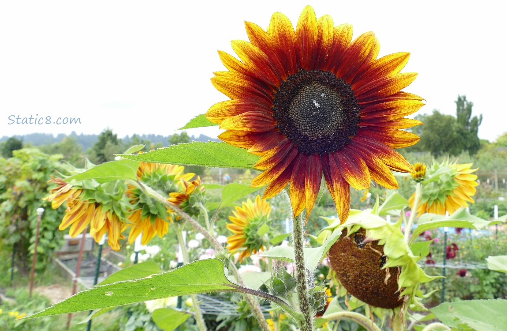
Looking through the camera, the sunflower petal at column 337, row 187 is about 357 mm away.
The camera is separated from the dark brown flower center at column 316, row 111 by 385 mm.
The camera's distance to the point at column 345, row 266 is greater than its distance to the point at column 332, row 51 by 147 mm.
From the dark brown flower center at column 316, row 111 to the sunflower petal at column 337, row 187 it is 67 mm.
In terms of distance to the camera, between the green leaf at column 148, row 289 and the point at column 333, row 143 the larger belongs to the point at column 333, row 143.
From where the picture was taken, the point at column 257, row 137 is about 359 mm away.
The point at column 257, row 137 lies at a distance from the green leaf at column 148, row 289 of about 134 mm.
